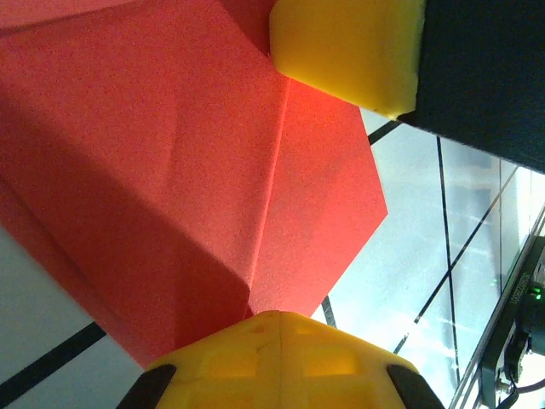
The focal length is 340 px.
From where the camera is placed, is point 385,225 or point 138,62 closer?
point 138,62

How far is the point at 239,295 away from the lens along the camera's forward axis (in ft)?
0.292

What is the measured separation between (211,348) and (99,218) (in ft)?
0.115

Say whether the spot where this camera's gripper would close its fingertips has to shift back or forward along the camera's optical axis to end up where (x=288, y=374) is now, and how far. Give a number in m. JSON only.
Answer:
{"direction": "back", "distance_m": 0.032}

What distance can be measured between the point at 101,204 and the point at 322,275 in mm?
73

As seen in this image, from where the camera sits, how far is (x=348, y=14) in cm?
6.4

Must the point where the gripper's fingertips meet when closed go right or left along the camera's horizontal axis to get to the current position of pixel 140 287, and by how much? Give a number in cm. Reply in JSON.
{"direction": "left", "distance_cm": 2.9}

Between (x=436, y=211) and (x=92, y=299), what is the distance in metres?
0.161

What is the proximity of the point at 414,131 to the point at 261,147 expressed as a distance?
8.7cm

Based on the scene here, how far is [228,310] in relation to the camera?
0.286 feet

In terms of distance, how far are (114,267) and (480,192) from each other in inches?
8.97

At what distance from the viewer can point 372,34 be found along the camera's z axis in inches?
2.45

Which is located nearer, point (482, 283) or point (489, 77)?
point (489, 77)

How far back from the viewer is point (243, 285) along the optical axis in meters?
0.089

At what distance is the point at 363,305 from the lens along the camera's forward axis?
0.132 m

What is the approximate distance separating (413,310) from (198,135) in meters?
0.143

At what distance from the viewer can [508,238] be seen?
28.7 cm

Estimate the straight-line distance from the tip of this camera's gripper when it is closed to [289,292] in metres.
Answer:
0.013

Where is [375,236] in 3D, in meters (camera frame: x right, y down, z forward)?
(0.041, 0.012, 0.132)

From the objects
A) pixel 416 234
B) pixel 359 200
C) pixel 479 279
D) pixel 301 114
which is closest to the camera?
pixel 301 114

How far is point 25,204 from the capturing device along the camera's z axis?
0.054 metres

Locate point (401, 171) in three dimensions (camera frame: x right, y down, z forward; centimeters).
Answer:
(5.5, -1.5, 14.0)

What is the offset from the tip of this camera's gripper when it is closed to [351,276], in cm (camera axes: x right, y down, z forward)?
(2.8, -0.8, 3.0)

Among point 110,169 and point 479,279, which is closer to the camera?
point 110,169

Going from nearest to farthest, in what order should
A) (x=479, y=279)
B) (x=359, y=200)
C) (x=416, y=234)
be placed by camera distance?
1. (x=359, y=200)
2. (x=416, y=234)
3. (x=479, y=279)

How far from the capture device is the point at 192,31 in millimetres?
71

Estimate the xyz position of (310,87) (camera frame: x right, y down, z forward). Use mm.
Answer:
(11, -34, 97)
